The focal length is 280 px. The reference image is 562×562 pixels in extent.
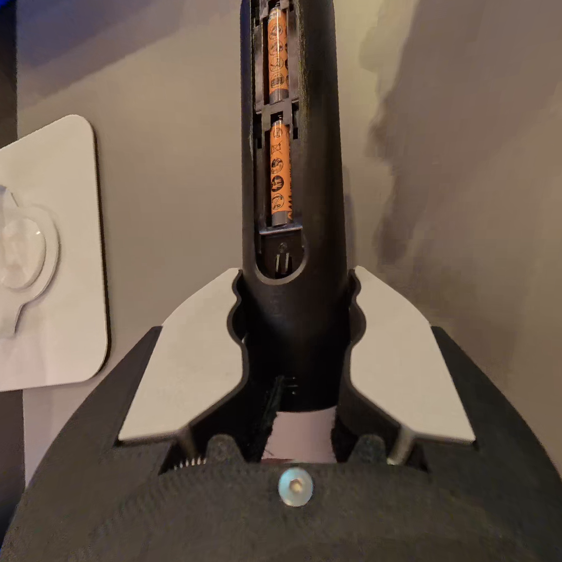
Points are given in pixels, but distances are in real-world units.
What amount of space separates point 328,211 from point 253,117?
0.168 feet

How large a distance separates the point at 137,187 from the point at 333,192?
7.33 inches

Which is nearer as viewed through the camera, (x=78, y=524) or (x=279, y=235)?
(x=78, y=524)

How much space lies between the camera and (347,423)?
0.07 m

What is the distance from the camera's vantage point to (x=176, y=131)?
0.23 metres

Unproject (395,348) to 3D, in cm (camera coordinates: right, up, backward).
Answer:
(3.4, -2.0, -7.9)

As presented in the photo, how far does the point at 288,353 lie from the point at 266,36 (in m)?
0.13

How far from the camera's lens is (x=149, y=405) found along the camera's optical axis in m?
0.07

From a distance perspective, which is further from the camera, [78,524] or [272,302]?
[272,302]

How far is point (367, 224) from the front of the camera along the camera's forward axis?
0.17 metres

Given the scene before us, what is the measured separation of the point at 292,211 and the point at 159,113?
19.0 cm

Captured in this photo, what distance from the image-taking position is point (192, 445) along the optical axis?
63mm

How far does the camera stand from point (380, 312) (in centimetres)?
9.4

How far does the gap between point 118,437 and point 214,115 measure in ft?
0.72

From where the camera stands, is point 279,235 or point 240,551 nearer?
point 240,551

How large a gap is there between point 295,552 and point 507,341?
5.84 inches

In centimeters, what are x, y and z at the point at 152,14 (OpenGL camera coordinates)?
(-10.3, 21.7, -24.7)

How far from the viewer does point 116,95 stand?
0.25 metres

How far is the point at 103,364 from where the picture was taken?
0.23 meters

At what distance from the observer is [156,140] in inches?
9.15

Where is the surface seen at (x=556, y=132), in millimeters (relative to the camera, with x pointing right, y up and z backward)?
(140, 75, -138)
